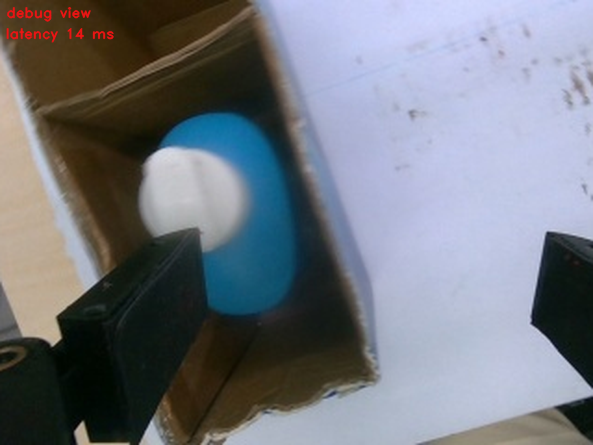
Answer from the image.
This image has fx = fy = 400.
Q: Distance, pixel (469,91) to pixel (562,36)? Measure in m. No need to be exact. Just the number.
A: 0.08
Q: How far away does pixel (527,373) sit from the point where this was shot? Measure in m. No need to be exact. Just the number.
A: 0.29
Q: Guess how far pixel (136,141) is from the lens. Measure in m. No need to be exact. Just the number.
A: 0.22
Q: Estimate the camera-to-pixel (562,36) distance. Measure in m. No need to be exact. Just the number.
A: 0.27
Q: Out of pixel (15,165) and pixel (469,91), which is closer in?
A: pixel (469,91)
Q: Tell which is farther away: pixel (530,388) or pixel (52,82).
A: pixel (530,388)
